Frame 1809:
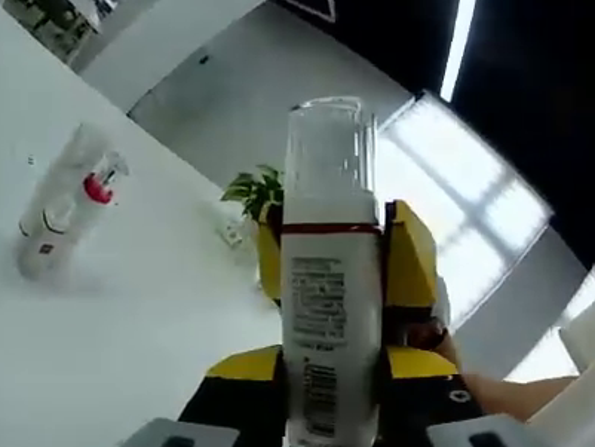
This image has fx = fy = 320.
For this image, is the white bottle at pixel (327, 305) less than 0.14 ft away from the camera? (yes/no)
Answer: No.
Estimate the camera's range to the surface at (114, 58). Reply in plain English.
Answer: Its depth is about 6.6 ft.
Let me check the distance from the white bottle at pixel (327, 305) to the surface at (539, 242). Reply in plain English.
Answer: About 10.0 ft apart.
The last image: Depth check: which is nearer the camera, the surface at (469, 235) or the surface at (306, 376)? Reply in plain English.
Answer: The surface at (306, 376) is closer.
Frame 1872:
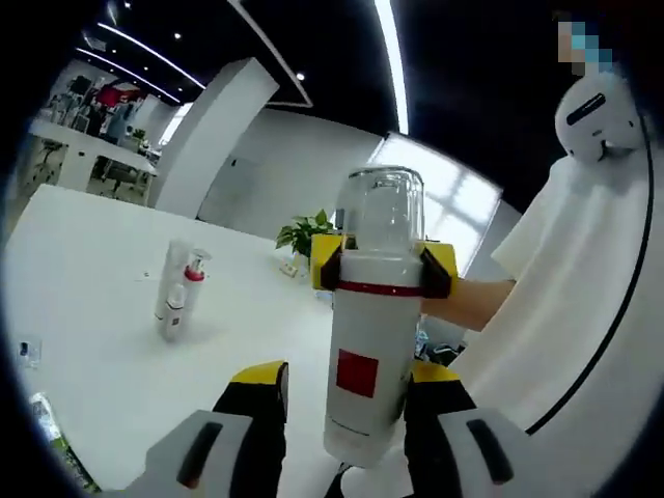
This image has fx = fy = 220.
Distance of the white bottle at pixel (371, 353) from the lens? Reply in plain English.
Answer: Approximately 0.2 ft.
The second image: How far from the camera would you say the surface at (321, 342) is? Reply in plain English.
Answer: Approximately 2.1 ft.
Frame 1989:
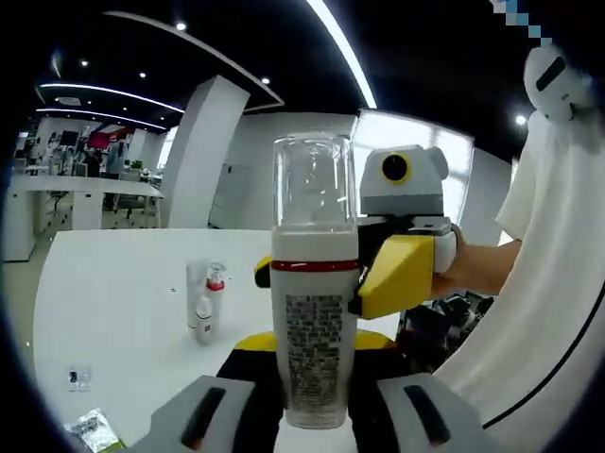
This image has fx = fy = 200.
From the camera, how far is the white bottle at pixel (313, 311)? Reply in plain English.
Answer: Approximately 0.2 ft.
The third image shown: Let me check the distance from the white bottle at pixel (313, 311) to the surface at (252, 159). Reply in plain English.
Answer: roughly 11.8 ft
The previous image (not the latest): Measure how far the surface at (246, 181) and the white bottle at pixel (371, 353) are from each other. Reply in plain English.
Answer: The distance is about 11.6 ft.
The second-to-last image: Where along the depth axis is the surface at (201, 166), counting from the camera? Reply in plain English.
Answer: Maybe 6.9 ft.
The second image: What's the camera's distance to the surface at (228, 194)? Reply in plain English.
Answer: Approximately 10.1 ft.
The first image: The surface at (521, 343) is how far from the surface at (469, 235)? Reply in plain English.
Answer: Around 3.7 ft.
